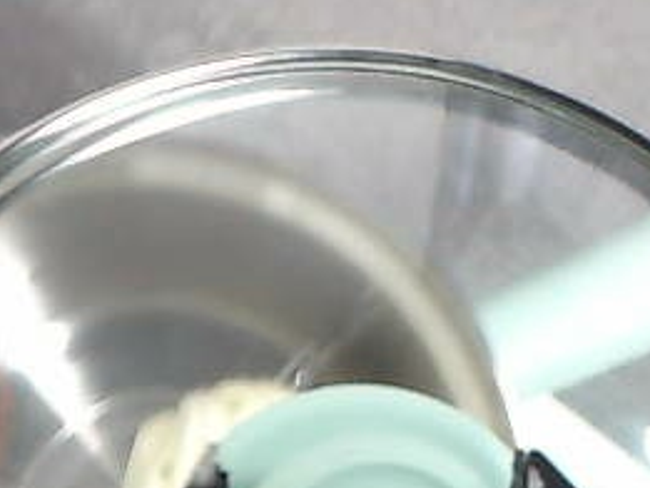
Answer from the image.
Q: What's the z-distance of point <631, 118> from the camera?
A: ~40.4 centimetres
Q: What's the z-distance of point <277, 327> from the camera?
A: ~17.7 centimetres
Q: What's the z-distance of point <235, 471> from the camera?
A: ~11.5 centimetres
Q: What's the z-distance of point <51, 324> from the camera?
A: ~16.4 centimetres
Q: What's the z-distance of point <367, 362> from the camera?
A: ~18.2 centimetres
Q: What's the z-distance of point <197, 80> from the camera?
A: ~16.3 centimetres
